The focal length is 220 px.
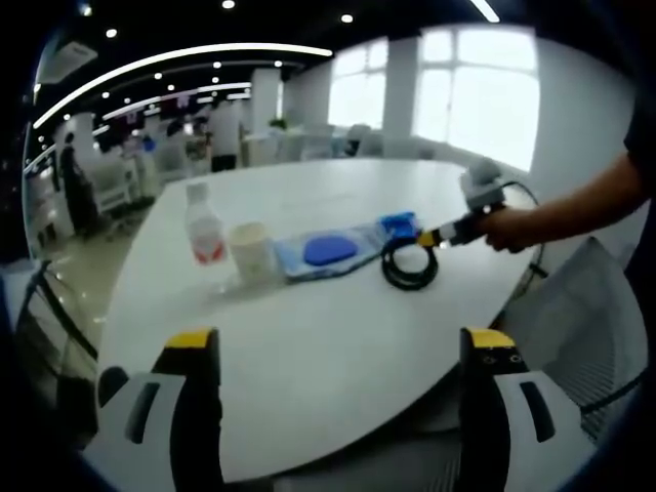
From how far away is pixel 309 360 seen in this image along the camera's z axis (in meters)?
0.230

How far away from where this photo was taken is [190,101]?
202.0 centimetres

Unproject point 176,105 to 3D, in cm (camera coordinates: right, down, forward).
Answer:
(-219.8, -186.2, 192.5)

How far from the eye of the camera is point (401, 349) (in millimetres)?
248

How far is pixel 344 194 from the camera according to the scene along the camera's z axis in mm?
743

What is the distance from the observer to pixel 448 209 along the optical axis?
0.702 metres

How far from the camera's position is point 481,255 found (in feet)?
1.482

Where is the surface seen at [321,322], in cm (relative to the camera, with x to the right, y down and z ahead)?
(-2.2, 11.1, 28.3)

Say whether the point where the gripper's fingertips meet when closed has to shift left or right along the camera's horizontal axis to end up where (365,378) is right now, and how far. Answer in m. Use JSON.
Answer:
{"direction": "right", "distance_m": 0.035}

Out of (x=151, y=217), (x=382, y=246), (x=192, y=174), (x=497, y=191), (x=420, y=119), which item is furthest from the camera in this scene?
(x=420, y=119)

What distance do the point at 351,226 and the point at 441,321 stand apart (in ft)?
1.057

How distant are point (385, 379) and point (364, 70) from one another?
4397 millimetres

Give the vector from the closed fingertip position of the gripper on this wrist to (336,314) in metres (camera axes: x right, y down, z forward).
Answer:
(0.002, 0.054, 0.174)

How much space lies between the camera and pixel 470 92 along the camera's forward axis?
1.790 metres

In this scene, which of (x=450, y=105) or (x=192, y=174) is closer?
(x=192, y=174)

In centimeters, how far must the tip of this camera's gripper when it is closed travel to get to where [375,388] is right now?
14.5

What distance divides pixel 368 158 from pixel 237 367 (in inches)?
97.69

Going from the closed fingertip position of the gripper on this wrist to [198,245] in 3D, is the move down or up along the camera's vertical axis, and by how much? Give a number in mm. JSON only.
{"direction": "up", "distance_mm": 44}

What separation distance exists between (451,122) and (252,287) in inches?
114.27

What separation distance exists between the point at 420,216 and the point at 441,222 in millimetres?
66

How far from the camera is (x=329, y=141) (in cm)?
265.6

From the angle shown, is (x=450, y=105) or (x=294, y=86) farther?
(x=294, y=86)

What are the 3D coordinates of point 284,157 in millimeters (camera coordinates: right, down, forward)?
(-419, -665, 1612)

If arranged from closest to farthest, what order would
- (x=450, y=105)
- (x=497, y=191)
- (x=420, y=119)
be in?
(x=497, y=191) → (x=450, y=105) → (x=420, y=119)

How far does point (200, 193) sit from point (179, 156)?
2.333 m

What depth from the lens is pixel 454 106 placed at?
205.6 cm

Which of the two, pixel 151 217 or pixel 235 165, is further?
pixel 235 165
